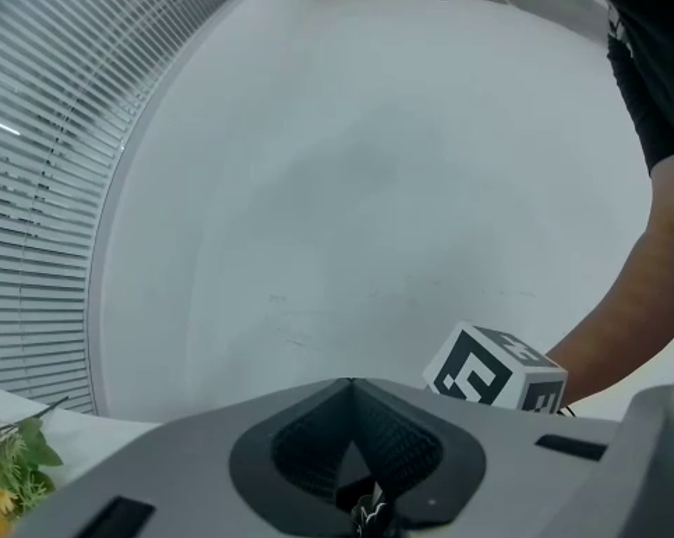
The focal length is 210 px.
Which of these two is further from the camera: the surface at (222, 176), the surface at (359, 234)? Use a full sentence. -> From the camera's viewpoint, the farther of the surface at (222, 176) and the surface at (359, 234) is the surface at (222, 176).
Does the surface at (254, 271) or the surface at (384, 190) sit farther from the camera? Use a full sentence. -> Of the surface at (254, 271) and the surface at (384, 190), the camera is farther from the surface at (254, 271).
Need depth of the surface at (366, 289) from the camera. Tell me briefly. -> The depth of the surface at (366, 289) is 49.2 cm.
